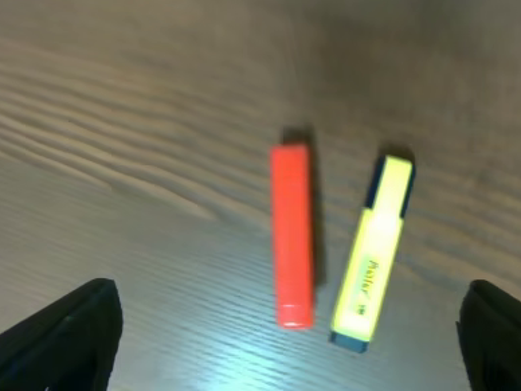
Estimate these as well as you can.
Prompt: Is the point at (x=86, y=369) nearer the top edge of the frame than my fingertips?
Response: No.

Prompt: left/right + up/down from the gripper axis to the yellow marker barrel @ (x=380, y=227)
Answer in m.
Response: Right 0.06 m, down 0.08 m.

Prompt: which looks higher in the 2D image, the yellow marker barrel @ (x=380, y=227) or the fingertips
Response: The yellow marker barrel @ (x=380, y=227).

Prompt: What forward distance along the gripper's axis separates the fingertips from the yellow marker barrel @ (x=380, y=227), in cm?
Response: 14 cm.

